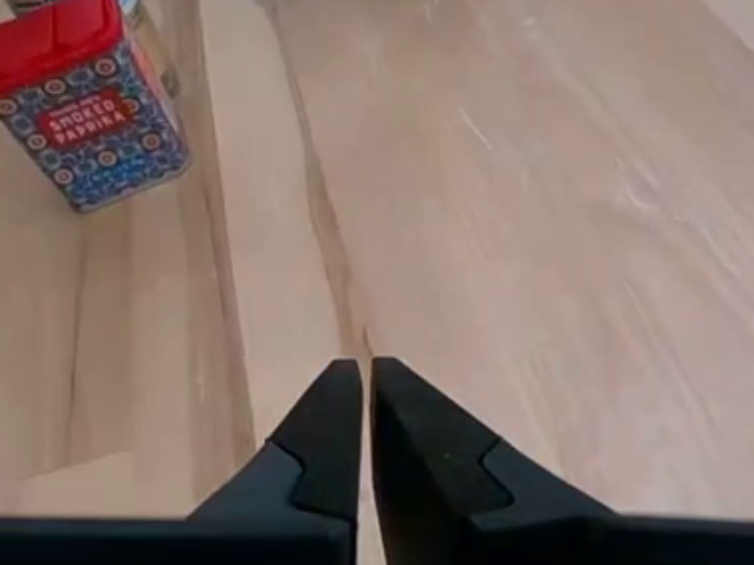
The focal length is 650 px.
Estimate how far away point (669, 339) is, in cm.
21.0
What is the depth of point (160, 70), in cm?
34.2
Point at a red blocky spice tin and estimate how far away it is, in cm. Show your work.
Location: (64, 78)
Opposite edges: (29, 14), (126, 195)
Size in pixels = sqrt((126 - 29)^2 + (195 - 14)^2) = 205 px
Actual size ≈ 8.8 cm
Depth = focal length * actual size / size in pixels = 650 * 8.8 / 205 = 27.9 cm
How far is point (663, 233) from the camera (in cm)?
23.2
